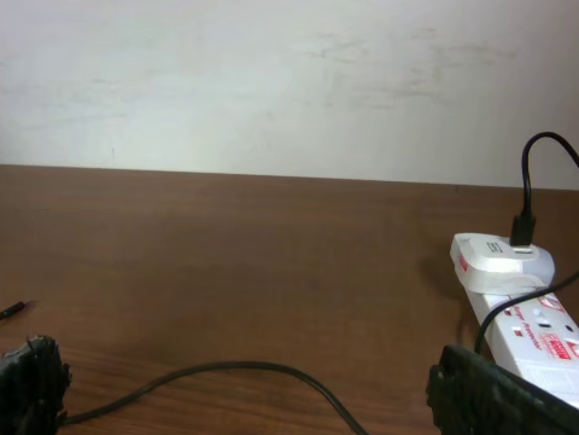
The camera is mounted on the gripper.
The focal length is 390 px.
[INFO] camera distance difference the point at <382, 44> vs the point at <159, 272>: 12.1cm.
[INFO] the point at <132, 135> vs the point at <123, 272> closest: The point at <123, 272>.
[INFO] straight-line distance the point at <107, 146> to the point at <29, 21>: 21.0cm.
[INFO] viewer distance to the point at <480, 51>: 51.8cm.
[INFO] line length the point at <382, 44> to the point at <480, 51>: 12.1cm.
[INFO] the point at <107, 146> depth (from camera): 62.7cm.
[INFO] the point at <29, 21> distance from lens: 54.1cm.
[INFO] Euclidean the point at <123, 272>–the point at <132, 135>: 29.8cm.
